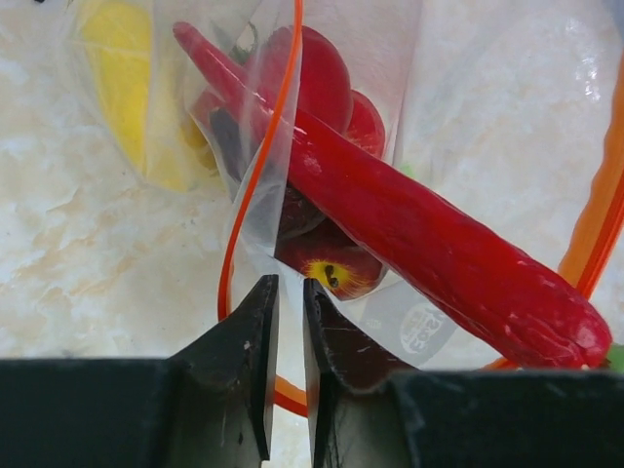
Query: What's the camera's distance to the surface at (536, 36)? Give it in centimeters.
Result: 48.5 centimeters
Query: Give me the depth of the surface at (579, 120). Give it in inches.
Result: 19.0 inches
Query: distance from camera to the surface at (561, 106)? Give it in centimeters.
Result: 47.6 centimeters
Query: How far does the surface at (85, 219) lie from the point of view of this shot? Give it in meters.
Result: 0.289 meters
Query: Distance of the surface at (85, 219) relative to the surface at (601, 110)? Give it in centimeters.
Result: 55.0 centimeters
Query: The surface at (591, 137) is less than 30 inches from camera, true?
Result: yes
